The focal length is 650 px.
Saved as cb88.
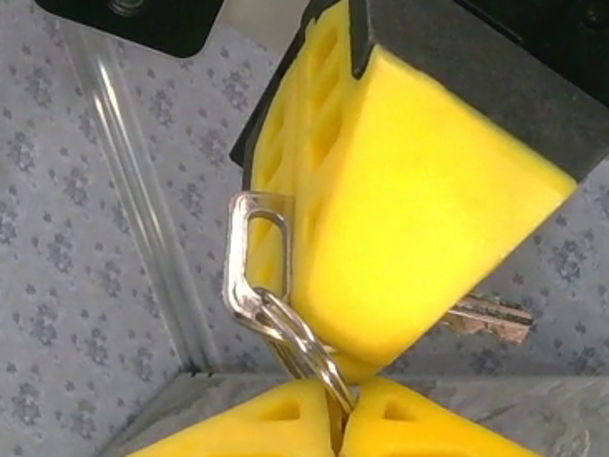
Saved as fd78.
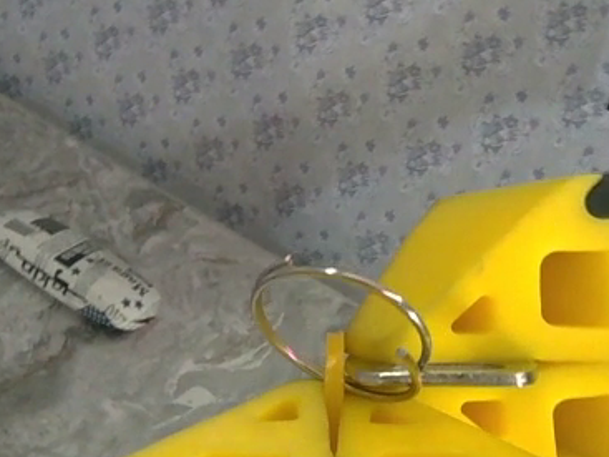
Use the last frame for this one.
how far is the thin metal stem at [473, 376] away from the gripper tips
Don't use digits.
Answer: Two centimetres.
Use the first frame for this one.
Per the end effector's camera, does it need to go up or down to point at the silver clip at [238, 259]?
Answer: Up.
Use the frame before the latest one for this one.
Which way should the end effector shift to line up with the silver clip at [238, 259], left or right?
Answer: Left.
